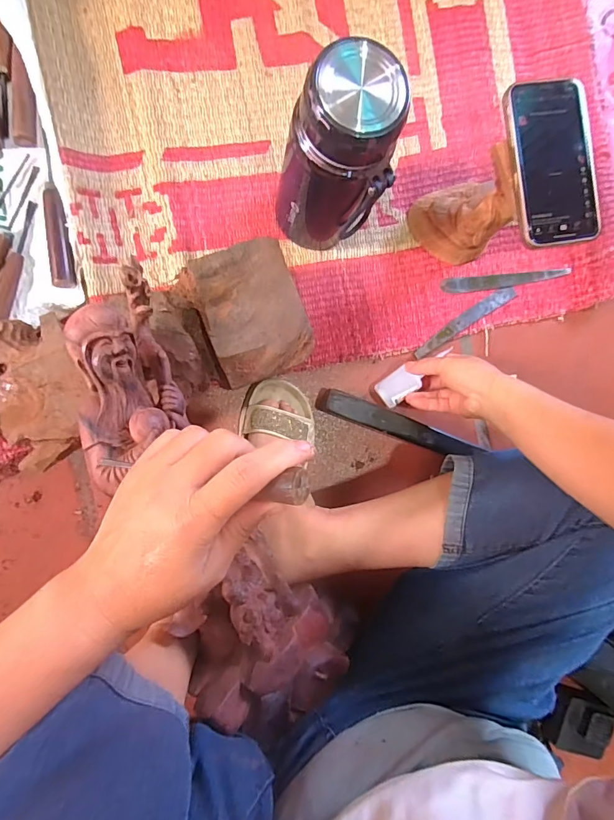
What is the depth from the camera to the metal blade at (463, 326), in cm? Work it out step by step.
Edge pixels: (414, 358), (512, 287)
Actual size across the view: about 16.4 cm
Size in pixels = sqrt((512 - 414)^2 + (358 - 287)^2) = 121 px
Focal length: about 420 px
Depth = focal length * actual size / size in pixels = 420 * 16.4 / 121 = 56.9 cm
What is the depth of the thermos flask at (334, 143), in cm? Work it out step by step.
Edge pixels: (365, 38), (320, 251)
Actual size across the view: about 22.2 cm
Size in pixels = sqrt((365 - 320)^2 + (251 - 38)^2) = 218 px
Depth = focal length * actual size / size in pixels = 420 * 22.2 / 218 = 42.8 cm
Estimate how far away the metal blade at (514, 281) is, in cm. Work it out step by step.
Edge pixels: (440, 286), (569, 274)
Actual size across the view: about 17.8 cm
Size in pixels = sqrt((569 - 440)^2 + (286 - 274)^2) = 130 px
Depth = focal length * actual size / size in pixels = 420 * 17.8 / 130 = 57.5 cm
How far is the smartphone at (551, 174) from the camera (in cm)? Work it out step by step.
Edge pixels: (543, 80), (565, 245)
Actual size across the view: about 15.5 cm
Size in pixels = sqrt((565 - 543)^2 + (245 - 80)^2) = 166 px
Depth = focal length * actual size / size in pixels = 420 * 15.5 / 166 = 39.2 cm
